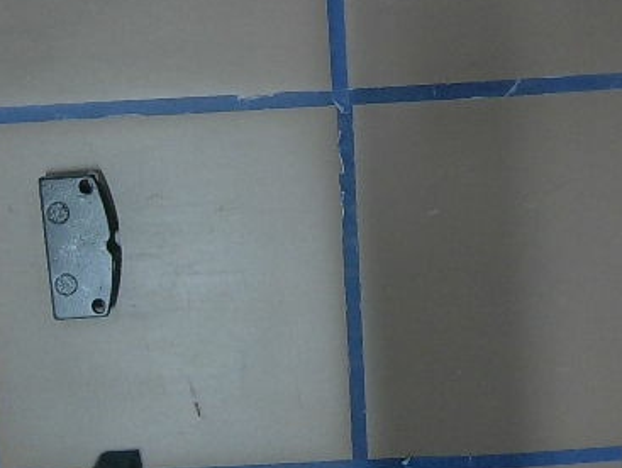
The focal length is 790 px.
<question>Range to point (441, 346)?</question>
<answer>50.3 cm</answer>
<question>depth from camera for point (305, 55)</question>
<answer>46.5 cm</answer>
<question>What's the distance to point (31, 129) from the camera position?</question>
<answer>47.6 cm</answer>
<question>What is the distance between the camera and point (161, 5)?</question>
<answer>46.0 cm</answer>
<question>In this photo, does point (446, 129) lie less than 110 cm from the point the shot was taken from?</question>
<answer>yes</answer>
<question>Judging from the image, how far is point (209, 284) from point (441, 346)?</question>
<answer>15.2 cm</answer>
